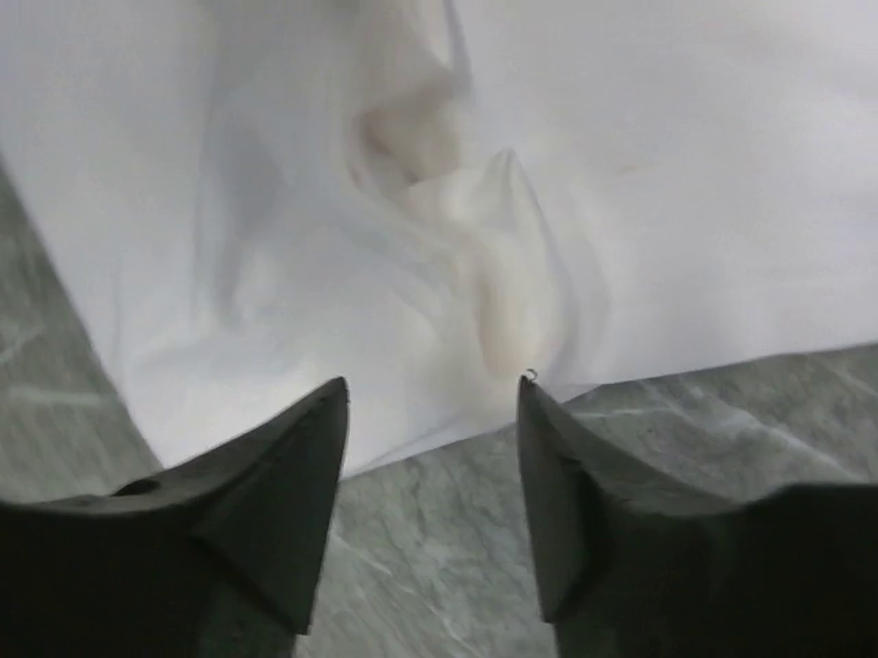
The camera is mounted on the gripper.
Input: distance from fingertips to the white cloth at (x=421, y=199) in inches?
Output: roughly 3.5in
